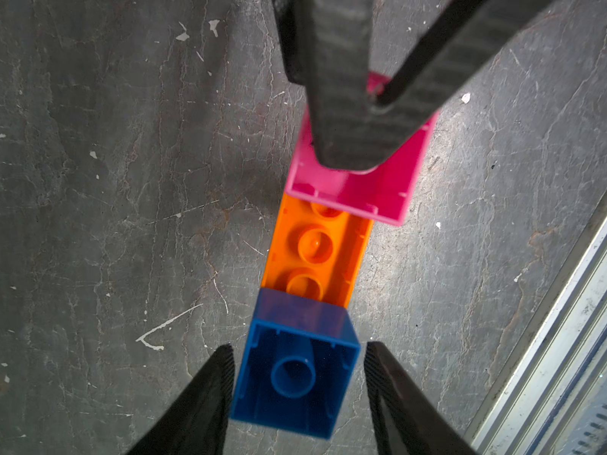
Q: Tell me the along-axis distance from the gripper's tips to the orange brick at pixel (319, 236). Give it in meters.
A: 0.016
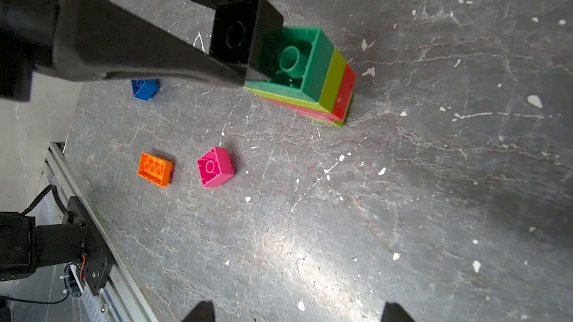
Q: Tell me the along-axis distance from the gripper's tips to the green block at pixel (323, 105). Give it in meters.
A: 0.102
